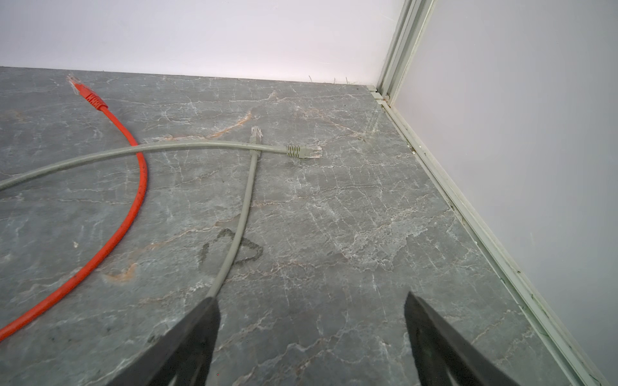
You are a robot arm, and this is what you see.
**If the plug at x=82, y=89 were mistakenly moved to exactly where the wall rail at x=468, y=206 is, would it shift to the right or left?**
right

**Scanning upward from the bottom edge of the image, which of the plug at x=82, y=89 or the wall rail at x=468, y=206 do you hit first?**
the wall rail

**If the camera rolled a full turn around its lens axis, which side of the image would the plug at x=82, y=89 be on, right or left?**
left

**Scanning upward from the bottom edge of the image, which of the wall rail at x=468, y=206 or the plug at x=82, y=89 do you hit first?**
the wall rail

